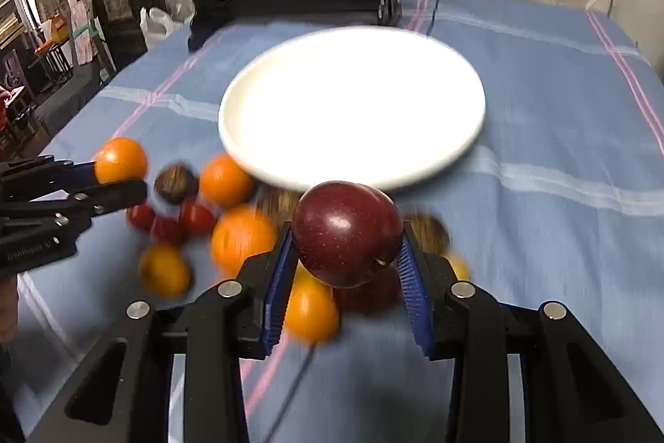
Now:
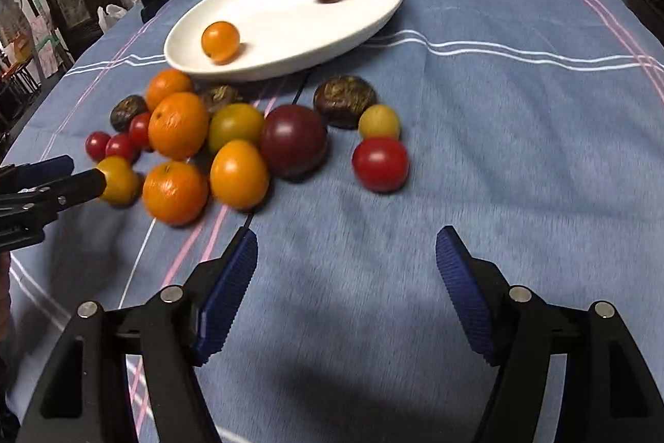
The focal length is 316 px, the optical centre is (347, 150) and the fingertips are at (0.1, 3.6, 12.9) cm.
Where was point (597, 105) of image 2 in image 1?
[639, 254]
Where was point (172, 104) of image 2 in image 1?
[240, 228]
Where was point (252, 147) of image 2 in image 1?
[324, 286]
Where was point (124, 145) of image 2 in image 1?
[172, 231]
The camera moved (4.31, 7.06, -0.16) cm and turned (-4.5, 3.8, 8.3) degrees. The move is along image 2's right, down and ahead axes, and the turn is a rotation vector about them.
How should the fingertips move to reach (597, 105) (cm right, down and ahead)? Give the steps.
In image 1: (639, 254)
Lens distortion: too large to triangulate
Estimated depth ≈ 18.1 cm
Right of the camera ≈ 18.8 cm
Down from the camera ≈ -3.4 cm
Offset = (right, down, depth) - fingertips = (18.8, -3.4, 18.1) - (0.1, 3.6, 12.9) = (18.7, -7.0, 5.2) cm
Would the fingertips close on that exact spot? no
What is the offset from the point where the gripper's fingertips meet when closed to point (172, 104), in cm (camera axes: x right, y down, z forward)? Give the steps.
In image 1: (240, 228)
Lens distortion: too large to triangulate
Estimated depth ≈ 17.3 cm
Right of the camera ≈ -10.9 cm
Down from the camera ≈ -2.8 cm
Offset = (right, down, depth) - fingertips = (-10.9, -2.8, 17.3) - (0.1, 3.6, 12.9) = (-11.0, -6.4, 4.4) cm
Would the fingertips close on that exact spot? no
